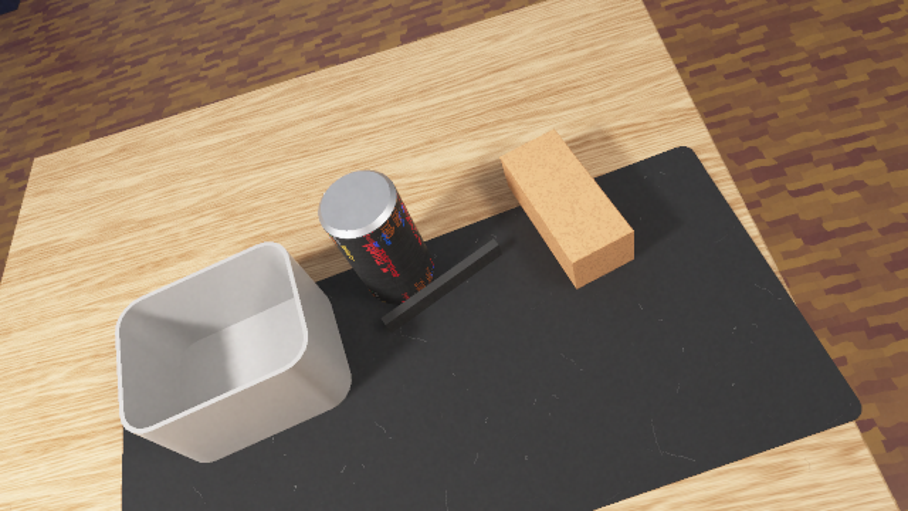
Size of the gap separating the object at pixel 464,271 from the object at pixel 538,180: 4.0 cm
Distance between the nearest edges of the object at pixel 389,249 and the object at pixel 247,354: 4.0 cm
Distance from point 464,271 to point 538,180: 10.4 cm
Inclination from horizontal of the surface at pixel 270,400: 90 degrees
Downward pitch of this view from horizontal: 56 degrees
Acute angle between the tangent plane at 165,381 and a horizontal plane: 90 degrees
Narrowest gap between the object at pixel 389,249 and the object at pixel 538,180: 9.8 cm
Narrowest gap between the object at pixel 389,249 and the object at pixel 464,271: 0.4 cm
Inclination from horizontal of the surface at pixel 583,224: 0 degrees
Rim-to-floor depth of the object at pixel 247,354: 8.7 cm
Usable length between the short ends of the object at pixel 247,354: 15.2 cm
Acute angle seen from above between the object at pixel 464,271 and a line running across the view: 33 degrees
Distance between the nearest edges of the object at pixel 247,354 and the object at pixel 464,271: 4.4 cm
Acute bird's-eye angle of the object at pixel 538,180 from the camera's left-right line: 66 degrees
